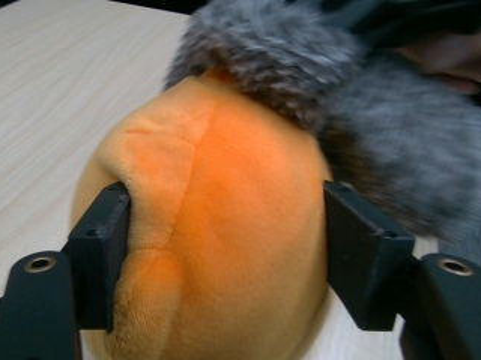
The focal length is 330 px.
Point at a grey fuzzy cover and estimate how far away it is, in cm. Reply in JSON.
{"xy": [405, 134], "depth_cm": 12.5}
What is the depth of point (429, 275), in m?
0.064
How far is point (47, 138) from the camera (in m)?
0.291
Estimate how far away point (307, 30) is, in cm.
11.7
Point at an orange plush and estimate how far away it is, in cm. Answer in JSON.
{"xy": [220, 168], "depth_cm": 10.6}
